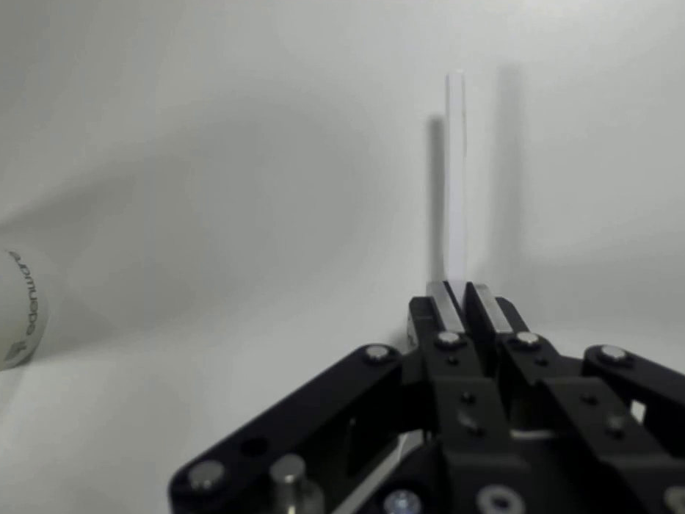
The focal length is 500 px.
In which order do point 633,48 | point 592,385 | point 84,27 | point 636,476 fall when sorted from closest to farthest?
point 636,476 → point 592,385 → point 633,48 → point 84,27

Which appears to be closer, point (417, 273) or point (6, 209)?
point (417, 273)

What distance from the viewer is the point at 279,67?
0.600ft

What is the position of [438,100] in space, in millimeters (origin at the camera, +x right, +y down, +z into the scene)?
(34, -55, 175)

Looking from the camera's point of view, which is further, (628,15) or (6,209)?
(6,209)

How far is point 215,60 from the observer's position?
0.611 feet

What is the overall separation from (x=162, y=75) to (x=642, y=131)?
0.562 feet

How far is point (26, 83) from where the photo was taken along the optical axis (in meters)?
0.197

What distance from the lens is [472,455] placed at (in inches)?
3.10

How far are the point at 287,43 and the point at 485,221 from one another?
96mm

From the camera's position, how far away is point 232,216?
185 mm

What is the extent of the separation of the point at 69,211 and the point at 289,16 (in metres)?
0.110

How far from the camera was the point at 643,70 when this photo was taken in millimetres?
166

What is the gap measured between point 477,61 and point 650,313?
4.11 inches

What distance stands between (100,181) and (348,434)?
0.144 meters

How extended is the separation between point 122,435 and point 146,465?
0.047 ft

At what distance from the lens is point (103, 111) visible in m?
0.192

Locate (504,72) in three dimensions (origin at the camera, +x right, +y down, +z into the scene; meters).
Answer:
(0.056, -0.064, 0.172)

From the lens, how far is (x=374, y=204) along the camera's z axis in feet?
0.584

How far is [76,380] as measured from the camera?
0.194 metres

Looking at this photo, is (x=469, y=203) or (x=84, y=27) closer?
(x=469, y=203)

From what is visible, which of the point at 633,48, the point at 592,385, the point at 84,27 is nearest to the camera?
the point at 592,385

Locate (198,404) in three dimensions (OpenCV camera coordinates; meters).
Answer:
(-0.053, 0.054, 0.187)
